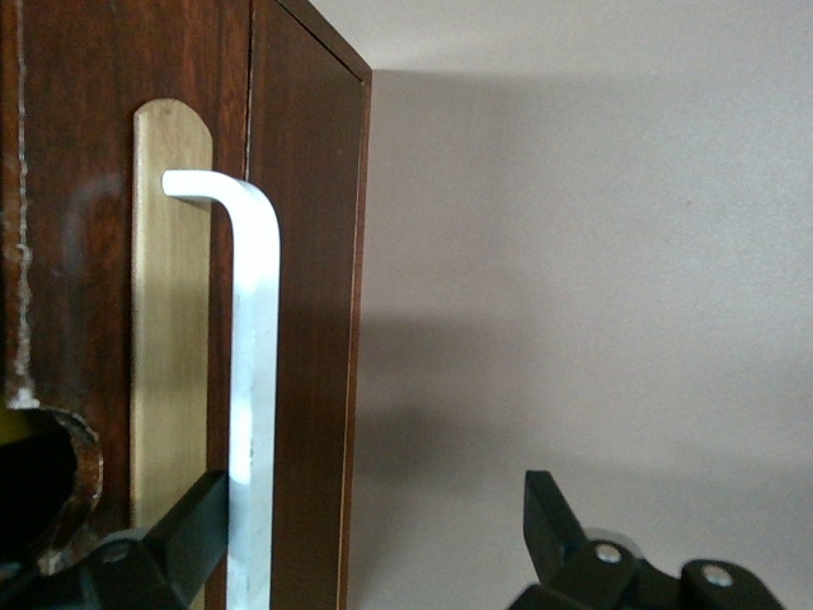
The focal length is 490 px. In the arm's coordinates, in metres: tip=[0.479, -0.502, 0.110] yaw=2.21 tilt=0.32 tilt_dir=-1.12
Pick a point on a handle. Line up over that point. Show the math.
Handle: pixel (255, 229)
Where the gripper would land: (458, 412)
Gap right in the picture ≈ -0.021 m
Gap up in the picture ≈ 0.087 m
Picture right, in the arm's axes = (cos(yaw), sin(yaw)) = (cos(2.21), sin(2.21)) = (-0.597, 0.803)
Picture up, in the arm's axes = (-sin(yaw), cos(yaw)) = (-0.803, -0.597)
Move = gap right × picture right + gap up × picture up = -0.021 × (-0.597, 0.803) + 0.087 × (-0.803, -0.597) = (-0.057, -0.069) m
Target = tip + move = (0.479, -0.502) + (-0.057, -0.069) = (0.422, -0.571) m
Distance to move = √((-0.057)² + (-0.069)²) = 0.089 m
Lined up before the move (within 0.02 m)? 0.089 ≥ 0.02, so no
